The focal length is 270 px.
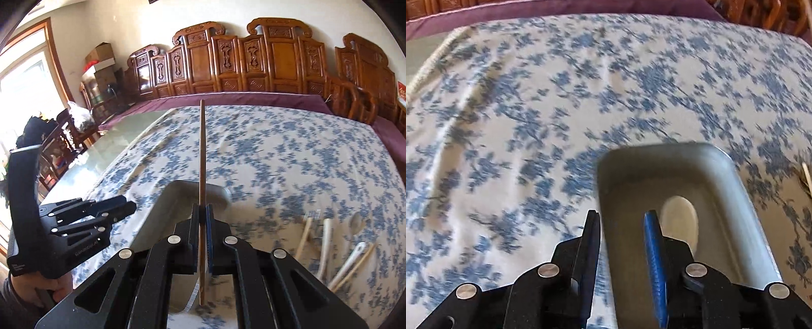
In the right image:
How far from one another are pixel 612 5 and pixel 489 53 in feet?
2.254

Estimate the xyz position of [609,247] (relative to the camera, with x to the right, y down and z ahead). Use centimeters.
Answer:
(0.0, 7.3, 22.9)

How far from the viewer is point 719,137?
323mm

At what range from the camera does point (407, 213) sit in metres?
0.236

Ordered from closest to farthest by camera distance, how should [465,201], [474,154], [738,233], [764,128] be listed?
1. [738,233]
2. [465,201]
3. [474,154]
4. [764,128]

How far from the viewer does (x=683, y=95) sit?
0.374 meters

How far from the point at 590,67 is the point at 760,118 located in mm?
274

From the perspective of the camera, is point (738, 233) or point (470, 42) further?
point (470, 42)

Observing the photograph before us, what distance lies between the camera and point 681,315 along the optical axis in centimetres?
6.6

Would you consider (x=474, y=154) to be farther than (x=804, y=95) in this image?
No

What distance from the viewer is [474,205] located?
0.251 metres

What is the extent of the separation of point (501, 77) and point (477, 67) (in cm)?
6.9

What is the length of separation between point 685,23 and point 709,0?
71.7 cm

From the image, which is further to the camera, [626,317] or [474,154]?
[474,154]

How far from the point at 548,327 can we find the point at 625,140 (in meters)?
0.263

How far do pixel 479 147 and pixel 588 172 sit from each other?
13.8 centimetres

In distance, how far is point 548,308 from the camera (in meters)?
0.069

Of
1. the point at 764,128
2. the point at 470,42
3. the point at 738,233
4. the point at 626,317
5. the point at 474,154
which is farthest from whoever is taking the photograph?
the point at 470,42

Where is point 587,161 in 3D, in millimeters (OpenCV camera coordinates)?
(-23, -4, 293)

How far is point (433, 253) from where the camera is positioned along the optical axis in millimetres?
213

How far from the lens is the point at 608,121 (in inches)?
13.10

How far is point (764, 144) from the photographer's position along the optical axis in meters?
0.317

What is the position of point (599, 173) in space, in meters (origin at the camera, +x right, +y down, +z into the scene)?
(-0.008, 0.007, 0.224)
